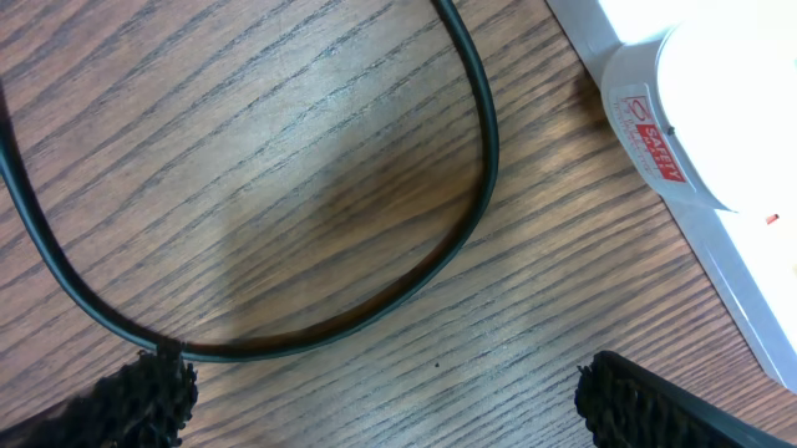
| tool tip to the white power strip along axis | 3.7 cm |
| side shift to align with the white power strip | 10.7 cm to the right |
